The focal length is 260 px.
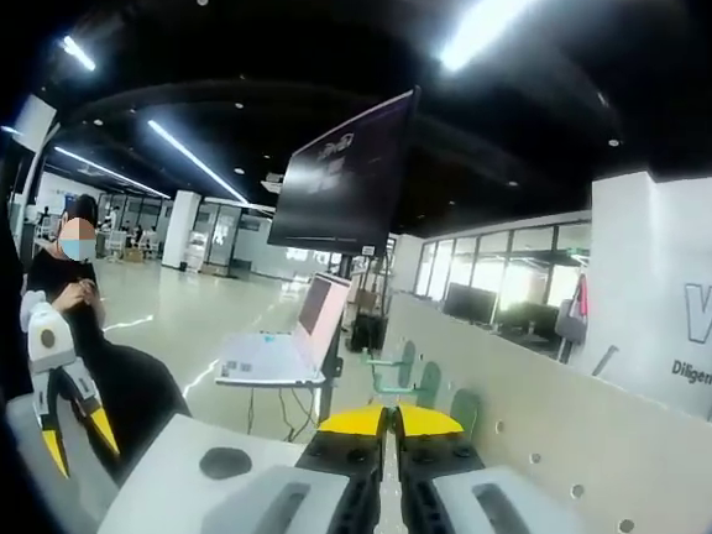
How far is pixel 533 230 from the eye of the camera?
11.689 ft

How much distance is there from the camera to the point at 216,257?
18.204 feet

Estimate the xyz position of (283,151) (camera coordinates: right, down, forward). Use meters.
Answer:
(-1.070, -1.661, 3.413)

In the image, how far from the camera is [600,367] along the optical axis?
1.399 metres

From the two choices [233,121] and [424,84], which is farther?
[233,121]

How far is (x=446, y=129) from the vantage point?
2.251m

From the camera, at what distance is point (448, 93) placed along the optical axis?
5.764ft

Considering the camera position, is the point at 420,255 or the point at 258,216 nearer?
the point at 420,255

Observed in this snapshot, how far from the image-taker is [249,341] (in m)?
0.731

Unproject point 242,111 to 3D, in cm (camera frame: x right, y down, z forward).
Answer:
(-135.6, -179.7, 244.3)

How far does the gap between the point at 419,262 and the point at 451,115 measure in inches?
126.82

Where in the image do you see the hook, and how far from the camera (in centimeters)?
(465, 411), 11.5 centimeters

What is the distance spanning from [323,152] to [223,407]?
202.1 centimetres

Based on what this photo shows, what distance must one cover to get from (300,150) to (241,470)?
91.9cm

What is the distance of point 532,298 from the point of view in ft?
10.926

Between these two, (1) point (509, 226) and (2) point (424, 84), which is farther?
(1) point (509, 226)

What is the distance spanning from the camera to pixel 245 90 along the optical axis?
2058 millimetres

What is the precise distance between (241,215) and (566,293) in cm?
629.0
